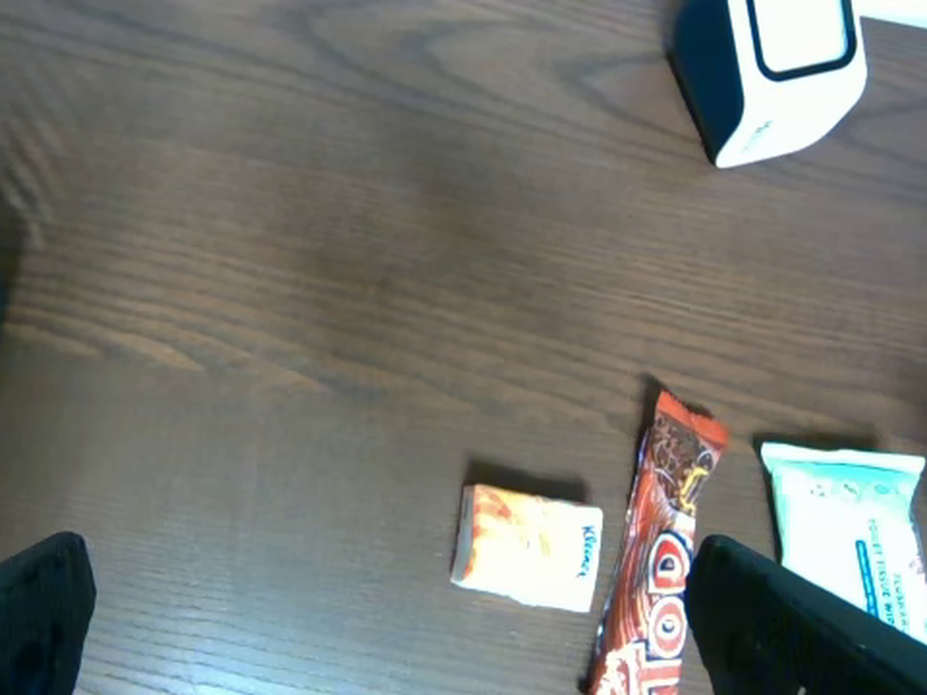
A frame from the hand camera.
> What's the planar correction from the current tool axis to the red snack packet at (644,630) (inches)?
right by 5.4 / down by 8.1
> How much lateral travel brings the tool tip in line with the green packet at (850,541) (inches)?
right by 10.2
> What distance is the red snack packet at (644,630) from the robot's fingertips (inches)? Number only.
11.6
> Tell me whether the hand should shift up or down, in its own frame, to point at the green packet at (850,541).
down
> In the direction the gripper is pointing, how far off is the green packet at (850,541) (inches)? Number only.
7.6
